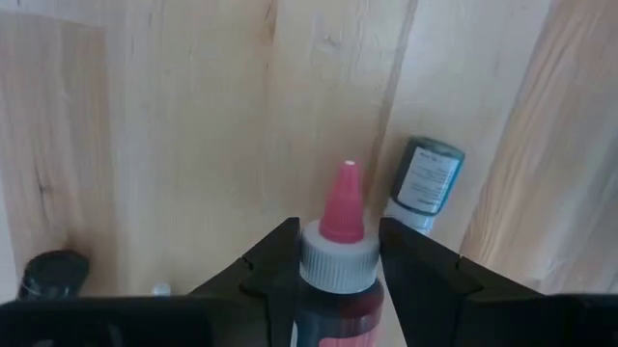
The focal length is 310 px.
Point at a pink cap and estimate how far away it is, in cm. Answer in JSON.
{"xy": [342, 229], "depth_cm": 9.6}
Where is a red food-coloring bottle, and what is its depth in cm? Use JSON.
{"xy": [340, 290], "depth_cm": 9.5}
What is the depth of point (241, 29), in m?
0.100
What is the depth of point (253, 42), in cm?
10.1
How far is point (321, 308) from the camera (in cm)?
9.4
